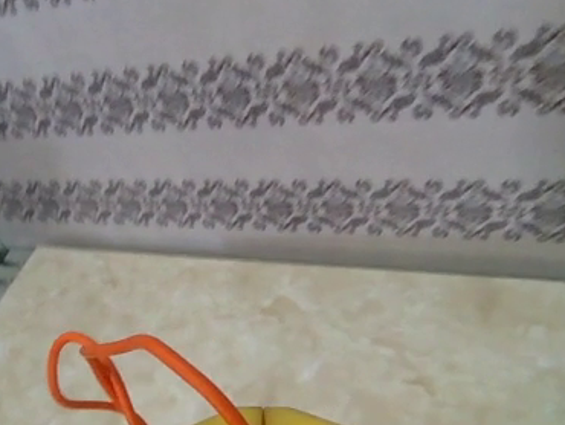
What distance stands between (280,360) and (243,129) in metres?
0.210

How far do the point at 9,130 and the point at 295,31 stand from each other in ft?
1.162

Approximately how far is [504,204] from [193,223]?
0.316m

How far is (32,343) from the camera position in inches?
25.57

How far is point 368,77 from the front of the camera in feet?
1.464

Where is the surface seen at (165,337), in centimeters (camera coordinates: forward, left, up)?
(60.2, 11.8, -12.6)

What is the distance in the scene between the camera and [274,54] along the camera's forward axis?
1.495ft

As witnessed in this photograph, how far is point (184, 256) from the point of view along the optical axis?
67.7cm

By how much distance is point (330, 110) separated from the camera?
18.89 inches

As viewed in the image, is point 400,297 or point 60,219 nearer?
point 400,297

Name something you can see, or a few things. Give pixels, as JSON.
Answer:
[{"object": "single orange wire", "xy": [95, 358]}]

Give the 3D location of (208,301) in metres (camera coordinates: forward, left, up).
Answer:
(0.618, 0.077, -0.092)

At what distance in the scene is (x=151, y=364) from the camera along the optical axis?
22.99 inches

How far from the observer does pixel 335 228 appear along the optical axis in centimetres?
58.1

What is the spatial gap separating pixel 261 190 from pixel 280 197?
0.062ft

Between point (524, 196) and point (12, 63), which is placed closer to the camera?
point (524, 196)

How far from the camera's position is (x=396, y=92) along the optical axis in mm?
449

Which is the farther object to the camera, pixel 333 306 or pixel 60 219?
pixel 60 219
